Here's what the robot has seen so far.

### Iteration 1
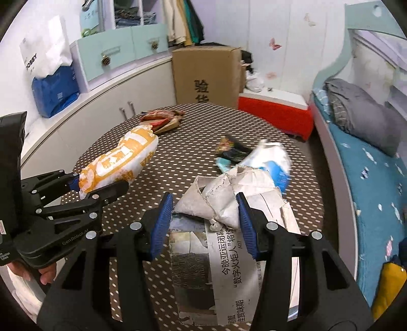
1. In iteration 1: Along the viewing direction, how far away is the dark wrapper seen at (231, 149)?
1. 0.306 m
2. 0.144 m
1.
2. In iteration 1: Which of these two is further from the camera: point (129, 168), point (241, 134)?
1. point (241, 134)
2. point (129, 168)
1.

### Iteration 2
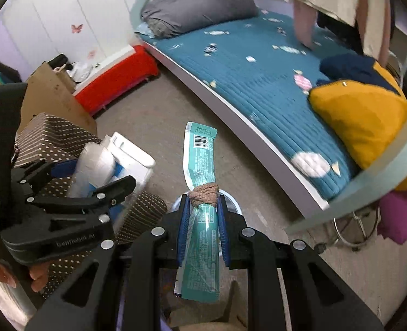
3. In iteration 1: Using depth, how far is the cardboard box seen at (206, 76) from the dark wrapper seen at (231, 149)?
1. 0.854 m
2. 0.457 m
1.

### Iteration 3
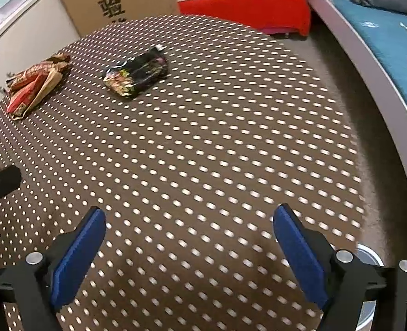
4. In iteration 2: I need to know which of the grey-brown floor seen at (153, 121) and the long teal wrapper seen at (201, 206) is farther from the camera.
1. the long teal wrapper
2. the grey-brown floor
2.
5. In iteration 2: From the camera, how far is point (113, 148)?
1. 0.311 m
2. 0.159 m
2.
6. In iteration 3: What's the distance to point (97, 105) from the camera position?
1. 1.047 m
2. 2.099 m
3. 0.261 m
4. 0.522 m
3.
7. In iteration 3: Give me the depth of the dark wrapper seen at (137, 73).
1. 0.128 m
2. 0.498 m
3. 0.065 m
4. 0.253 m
4.
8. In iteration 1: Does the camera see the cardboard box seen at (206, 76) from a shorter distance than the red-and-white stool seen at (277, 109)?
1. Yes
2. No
1.
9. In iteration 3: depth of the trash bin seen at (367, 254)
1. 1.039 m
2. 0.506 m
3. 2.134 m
2.
